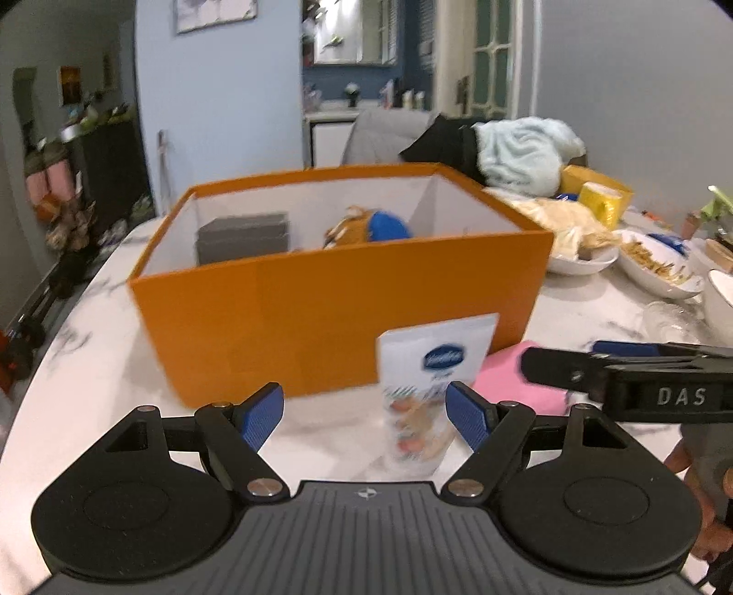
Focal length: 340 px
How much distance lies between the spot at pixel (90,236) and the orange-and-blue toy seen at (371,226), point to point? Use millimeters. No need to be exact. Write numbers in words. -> Two thousand four hundred forty-two millimetres
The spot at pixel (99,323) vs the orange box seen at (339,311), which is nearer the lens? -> The orange box seen at (339,311)
